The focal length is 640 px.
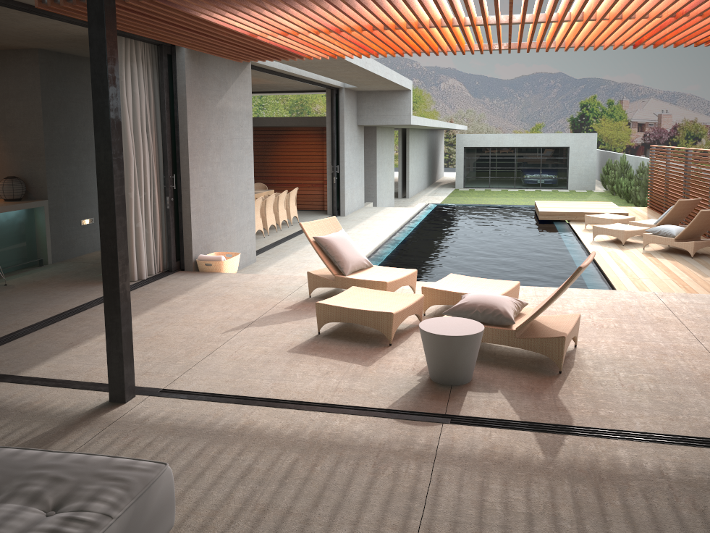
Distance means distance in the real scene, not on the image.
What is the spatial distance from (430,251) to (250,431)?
7.92m

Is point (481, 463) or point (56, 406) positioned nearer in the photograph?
point (481, 463)

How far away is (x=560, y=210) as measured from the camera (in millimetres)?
15363

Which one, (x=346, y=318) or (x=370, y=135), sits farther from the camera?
(x=370, y=135)

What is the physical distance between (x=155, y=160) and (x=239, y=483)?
5705 mm

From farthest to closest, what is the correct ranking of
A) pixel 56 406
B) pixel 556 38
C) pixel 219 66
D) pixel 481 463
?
1. pixel 219 66
2. pixel 556 38
3. pixel 56 406
4. pixel 481 463

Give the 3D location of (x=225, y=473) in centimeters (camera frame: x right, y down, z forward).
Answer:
(-68, 108, 348)

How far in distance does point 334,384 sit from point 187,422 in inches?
43.0

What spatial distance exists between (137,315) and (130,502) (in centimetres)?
424

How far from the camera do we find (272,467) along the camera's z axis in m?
3.53

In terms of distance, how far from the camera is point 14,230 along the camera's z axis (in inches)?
335

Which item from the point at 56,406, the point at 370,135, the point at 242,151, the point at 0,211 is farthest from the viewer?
the point at 370,135

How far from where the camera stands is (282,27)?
5901 millimetres

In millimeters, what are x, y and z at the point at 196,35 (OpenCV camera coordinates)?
(-1612, -2340, 6341)

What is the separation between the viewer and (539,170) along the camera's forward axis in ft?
104

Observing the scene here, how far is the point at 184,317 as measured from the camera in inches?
253

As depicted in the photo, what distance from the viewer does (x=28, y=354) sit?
17.7 ft

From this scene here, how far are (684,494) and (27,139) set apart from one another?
8.72 m

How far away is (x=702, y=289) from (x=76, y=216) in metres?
8.88

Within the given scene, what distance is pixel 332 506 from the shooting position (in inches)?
125

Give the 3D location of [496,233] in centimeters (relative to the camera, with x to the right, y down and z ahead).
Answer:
(300, -70, 1350)

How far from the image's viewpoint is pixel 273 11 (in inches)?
199

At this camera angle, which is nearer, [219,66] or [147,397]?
[147,397]
